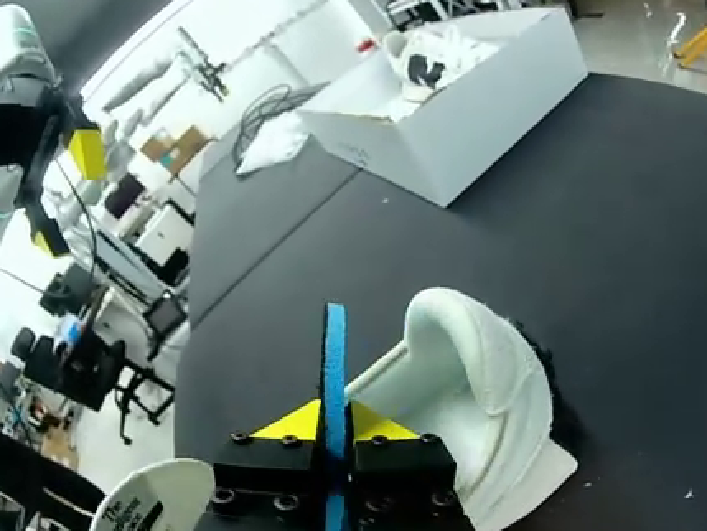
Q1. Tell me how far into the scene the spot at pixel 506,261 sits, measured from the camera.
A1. 24.5 centimeters

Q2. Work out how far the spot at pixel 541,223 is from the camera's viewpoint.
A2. 24.6 centimeters

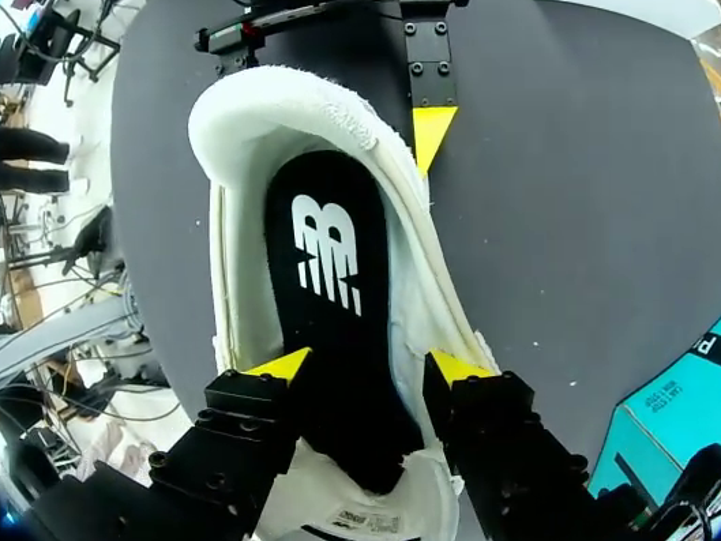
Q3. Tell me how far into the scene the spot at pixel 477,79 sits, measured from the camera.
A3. 14.1 centimeters

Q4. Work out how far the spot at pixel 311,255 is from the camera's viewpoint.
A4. 13.1 centimeters

